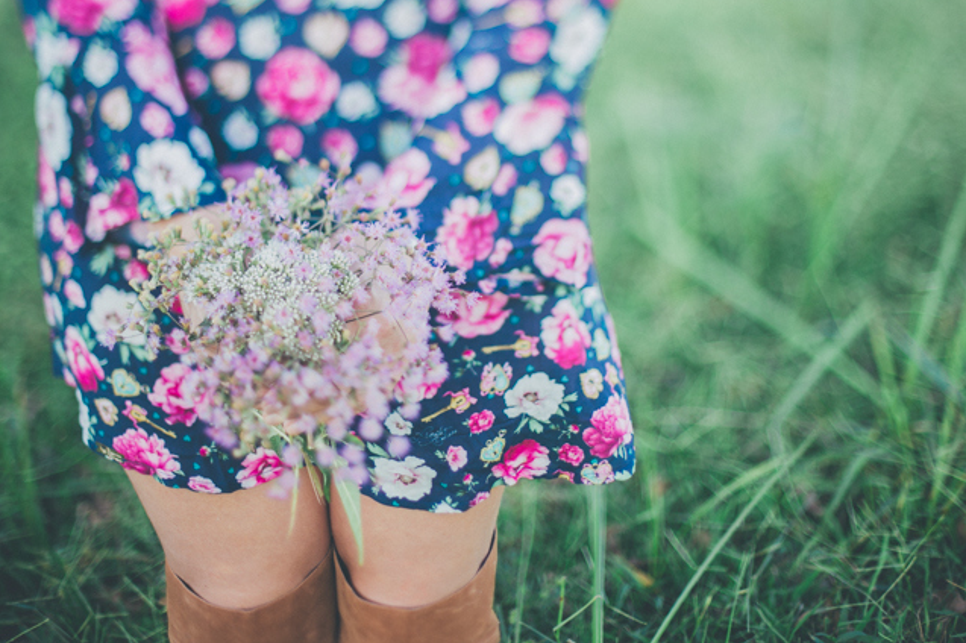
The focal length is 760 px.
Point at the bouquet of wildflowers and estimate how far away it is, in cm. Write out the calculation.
Position in the image: (302, 319)
Edge pixels: (208, 210), (408, 446)
Span in pixels = sqrt((408 - 208)^2 + (446 - 210)^2) = 309 px
Actual span: about 20.0 cm
Distance = focal length * actual span / span in pixels = 760 * 20.0 / 309 = 49.2 cm
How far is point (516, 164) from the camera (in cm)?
59.7
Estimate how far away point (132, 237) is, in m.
0.565
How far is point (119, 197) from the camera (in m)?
0.557
